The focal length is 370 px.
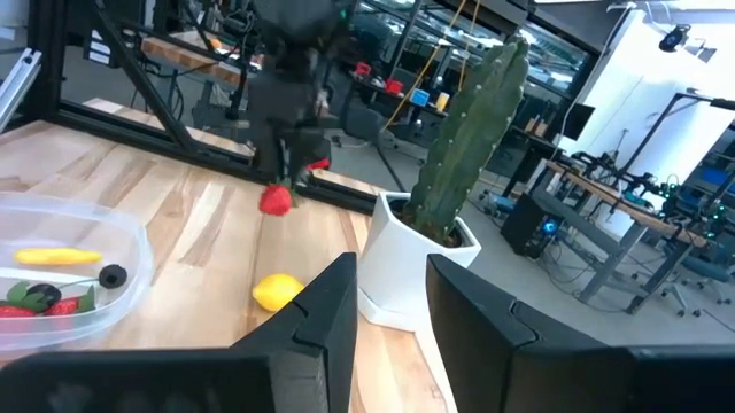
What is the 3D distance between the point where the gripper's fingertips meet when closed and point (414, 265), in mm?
338

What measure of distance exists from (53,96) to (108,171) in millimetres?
180

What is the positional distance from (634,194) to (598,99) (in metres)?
1.785

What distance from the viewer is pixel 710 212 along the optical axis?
314.5 centimetres

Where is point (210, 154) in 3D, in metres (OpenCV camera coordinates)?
(-0.286, -0.094, 0.691)

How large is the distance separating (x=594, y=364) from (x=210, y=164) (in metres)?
0.709

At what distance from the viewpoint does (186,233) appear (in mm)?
490

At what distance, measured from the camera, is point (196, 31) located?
6.118ft

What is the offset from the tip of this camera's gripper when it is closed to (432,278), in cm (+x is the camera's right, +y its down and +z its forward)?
(0.8, 0.1, -0.7)

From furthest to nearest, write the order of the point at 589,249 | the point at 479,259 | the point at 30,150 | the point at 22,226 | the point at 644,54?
the point at 644,54, the point at 589,249, the point at 479,259, the point at 30,150, the point at 22,226

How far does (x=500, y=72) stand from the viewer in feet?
1.221

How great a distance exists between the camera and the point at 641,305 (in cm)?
324.6

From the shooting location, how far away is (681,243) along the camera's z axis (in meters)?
3.152

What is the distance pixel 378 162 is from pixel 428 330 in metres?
3.782

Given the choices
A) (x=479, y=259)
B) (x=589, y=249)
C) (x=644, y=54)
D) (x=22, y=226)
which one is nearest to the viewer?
(x=22, y=226)

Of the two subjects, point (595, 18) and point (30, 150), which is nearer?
point (30, 150)

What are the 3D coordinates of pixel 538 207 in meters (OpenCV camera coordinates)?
(1.588, 0.018, 3.444)

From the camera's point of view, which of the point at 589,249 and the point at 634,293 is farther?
the point at 589,249

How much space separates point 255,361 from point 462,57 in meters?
4.961

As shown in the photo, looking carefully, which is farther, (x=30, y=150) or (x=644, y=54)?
(x=644, y=54)

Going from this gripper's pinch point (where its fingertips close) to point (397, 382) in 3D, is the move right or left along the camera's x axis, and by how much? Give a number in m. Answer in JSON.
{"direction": "right", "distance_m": 0.024}

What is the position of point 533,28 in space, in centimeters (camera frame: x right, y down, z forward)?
(213.1, -225.0, 472.3)

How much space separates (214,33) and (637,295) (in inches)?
148.73

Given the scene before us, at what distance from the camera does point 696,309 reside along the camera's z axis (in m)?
3.807

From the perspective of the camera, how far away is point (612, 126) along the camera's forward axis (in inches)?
179.94

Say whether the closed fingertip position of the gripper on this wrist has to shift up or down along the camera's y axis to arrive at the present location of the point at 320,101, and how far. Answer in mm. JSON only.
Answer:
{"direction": "up", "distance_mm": 122}

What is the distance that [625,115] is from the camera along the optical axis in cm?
449.8
